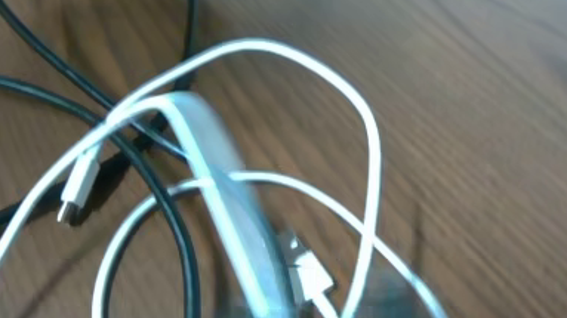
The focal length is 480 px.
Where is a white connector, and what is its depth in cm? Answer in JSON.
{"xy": [85, 170], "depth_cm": 16.8}
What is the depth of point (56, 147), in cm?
18.6
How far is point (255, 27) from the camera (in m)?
0.268
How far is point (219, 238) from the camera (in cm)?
17.1
